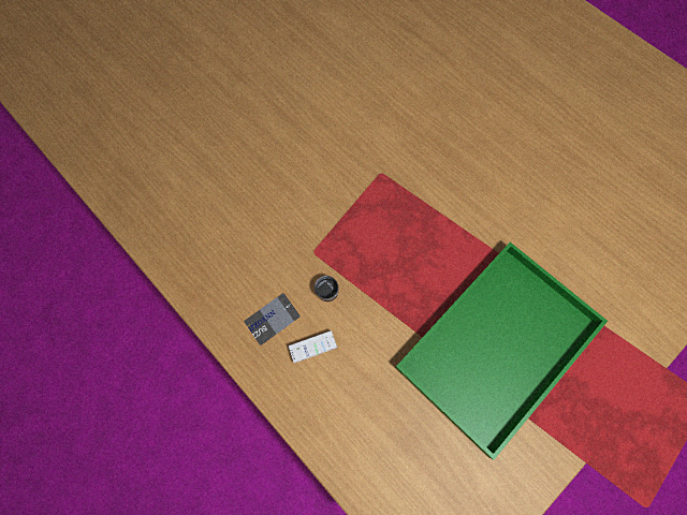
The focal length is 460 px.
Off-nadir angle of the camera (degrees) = 17 degrees
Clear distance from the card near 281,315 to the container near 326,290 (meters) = 0.045 m
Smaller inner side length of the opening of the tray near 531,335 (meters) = 0.188 m
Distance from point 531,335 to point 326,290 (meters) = 0.358 m
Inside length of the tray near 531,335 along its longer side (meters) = 0.283 m
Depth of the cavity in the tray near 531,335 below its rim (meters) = 0.025 m
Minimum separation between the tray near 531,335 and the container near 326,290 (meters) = 0.155 m
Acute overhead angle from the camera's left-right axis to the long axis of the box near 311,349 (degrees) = 19 degrees
